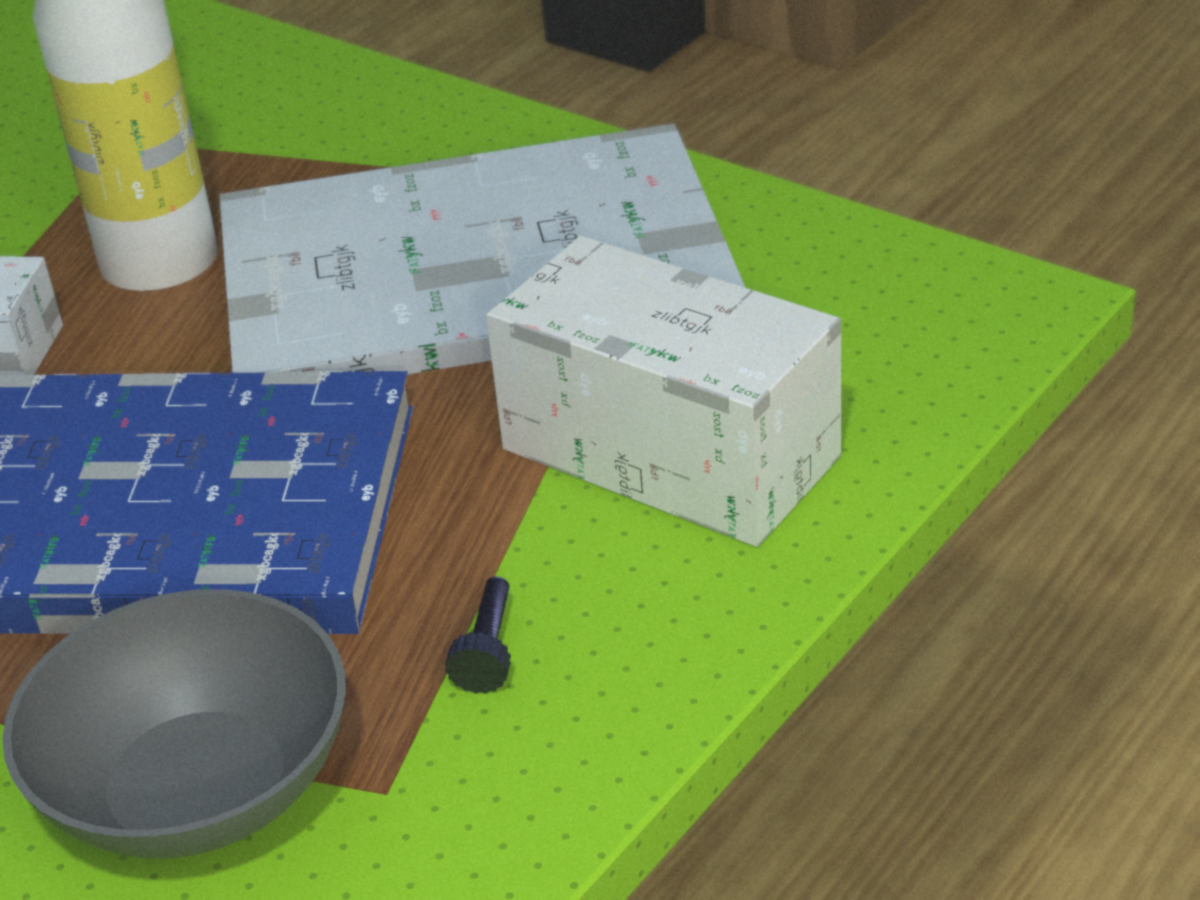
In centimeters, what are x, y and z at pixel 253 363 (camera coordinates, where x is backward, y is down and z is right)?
(-94.7, -3.9, -15.8)

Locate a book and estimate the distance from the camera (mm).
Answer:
(445, 247), 1012 mm

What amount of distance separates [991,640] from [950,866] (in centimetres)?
26.2

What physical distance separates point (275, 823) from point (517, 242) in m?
0.361

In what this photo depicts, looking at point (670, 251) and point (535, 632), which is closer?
point (535, 632)

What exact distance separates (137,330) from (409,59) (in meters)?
1.833

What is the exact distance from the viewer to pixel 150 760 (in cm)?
77.0

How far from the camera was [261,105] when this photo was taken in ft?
3.834

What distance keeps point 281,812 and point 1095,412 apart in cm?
149.7

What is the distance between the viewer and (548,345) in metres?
0.850

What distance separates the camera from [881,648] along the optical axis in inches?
72.48

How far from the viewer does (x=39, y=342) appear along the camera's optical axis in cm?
98.1

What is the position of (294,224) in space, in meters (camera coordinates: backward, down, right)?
(-1.038, -0.113, -0.153)

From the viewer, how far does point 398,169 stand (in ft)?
3.521

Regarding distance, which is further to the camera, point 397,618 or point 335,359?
point 335,359

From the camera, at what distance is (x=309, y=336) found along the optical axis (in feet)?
3.152

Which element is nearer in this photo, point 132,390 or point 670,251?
point 132,390

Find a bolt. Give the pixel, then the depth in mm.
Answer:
(481,647), 779 mm

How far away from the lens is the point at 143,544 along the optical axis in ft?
2.763
